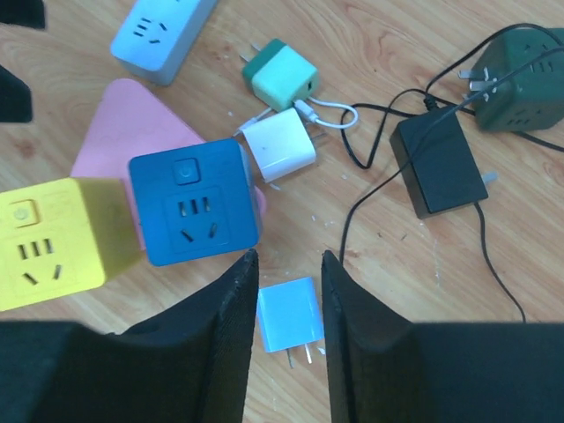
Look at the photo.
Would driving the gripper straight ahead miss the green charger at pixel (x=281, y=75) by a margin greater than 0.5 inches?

yes

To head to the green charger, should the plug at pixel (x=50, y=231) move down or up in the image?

up

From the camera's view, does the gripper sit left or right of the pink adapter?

right

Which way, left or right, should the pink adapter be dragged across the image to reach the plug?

left

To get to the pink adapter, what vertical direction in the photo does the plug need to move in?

up

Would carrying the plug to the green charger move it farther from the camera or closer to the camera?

farther

